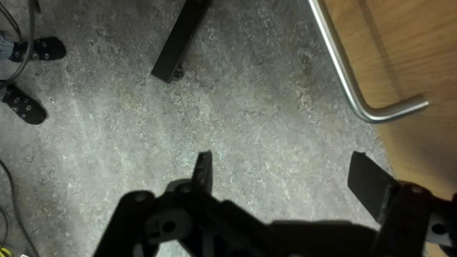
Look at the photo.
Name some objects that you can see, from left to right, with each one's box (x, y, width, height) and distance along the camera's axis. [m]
- black cable: [0, 160, 39, 97]; 1.088 m
- black cable: [0, 0, 36, 89]; 0.987 m
- black polka dot shoe: [1, 84, 46, 41]; 1.017 m
- black polka dot shoe: [9, 37, 57, 25]; 0.990 m

